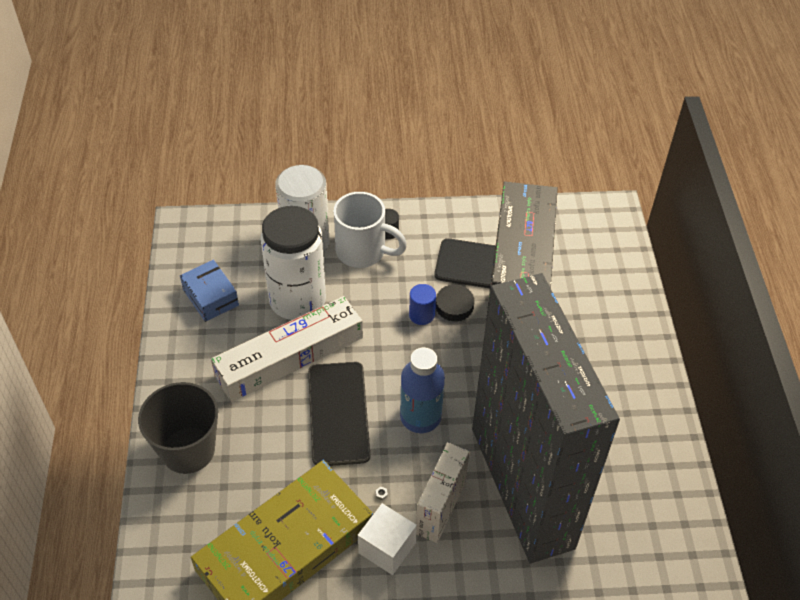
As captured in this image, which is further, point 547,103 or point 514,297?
point 547,103

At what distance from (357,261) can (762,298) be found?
20.66 inches

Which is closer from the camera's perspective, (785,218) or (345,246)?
(345,246)

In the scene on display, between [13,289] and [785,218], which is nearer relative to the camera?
[13,289]

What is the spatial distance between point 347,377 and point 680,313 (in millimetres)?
487

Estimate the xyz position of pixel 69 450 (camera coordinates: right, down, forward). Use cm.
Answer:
(-61.0, 27.8, 193.7)

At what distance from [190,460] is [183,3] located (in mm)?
1871

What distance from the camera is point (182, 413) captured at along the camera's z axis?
125.0cm

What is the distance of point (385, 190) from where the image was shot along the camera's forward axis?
2.36 m

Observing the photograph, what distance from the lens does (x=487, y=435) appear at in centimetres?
121.2

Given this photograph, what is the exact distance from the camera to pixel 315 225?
4.201 ft

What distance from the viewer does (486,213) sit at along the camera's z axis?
4.916 feet

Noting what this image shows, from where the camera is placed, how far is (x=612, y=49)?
2675 mm

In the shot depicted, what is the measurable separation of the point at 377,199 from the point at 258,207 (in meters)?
0.20

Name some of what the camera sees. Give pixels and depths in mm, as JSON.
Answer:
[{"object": "box", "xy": [209, 290], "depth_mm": 1364}, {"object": "bottle", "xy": [422, 392], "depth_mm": 1205}]

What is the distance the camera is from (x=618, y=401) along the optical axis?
4.282ft

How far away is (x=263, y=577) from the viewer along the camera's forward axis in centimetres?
111.7

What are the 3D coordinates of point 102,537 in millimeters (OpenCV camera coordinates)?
(-519, 415, 1831)
